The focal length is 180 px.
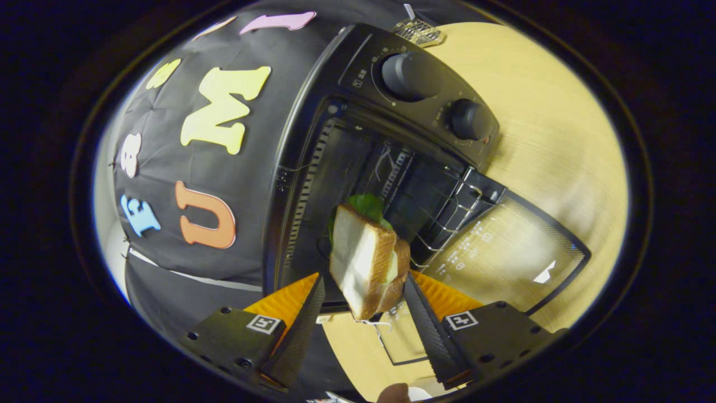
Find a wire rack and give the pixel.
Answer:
(447, 212)

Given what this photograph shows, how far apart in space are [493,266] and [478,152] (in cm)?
11.5

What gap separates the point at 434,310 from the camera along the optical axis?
0.272 ft

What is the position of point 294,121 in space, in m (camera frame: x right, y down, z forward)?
(-0.035, -0.049, 0.078)

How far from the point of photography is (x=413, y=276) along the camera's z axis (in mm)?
136

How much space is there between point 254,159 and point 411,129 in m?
0.52

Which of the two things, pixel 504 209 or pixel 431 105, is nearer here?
pixel 431 105

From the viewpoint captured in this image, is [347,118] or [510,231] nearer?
[347,118]

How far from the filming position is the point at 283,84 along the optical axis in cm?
37.4

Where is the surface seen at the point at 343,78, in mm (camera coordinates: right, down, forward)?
(-10, -74, 69)

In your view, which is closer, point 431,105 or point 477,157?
point 431,105

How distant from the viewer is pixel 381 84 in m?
0.08

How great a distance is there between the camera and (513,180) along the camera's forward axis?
0.11 m

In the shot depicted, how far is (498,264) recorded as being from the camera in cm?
11.5

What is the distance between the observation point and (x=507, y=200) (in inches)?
4.71

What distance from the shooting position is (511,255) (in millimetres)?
107

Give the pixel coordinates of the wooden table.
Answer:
(548, 140)

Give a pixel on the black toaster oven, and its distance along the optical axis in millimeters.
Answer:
(358, 73), 69 millimeters

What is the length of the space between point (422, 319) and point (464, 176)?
0.434 feet

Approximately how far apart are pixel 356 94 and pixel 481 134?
0.09m
